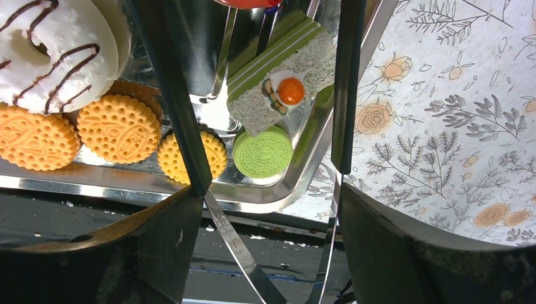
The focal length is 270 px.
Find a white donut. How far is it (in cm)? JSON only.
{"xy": [52, 83], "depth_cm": 13.0}
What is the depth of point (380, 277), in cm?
9.0
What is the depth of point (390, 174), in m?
0.24
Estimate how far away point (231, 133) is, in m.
0.20
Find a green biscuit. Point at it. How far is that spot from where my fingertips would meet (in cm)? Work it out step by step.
Where the fingertips would meet: at (269, 188), depth: about 14.9 cm
Green biscuit: at (263, 151), depth: about 19.9 cm
Ahead = object depth - fingertip depth = 19.9 - 14.9 = 5.0 cm
Right of the fingertips: about -0.5 cm
Down from the fingertips: about -2.1 cm
Distance = sqrt(ahead^2 + right^2 + down^2) = sqrt(5.0^2 + (-0.5)^2 + (-2.1)^2) = 5.4 cm
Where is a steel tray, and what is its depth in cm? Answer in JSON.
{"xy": [134, 183], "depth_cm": 20.3}
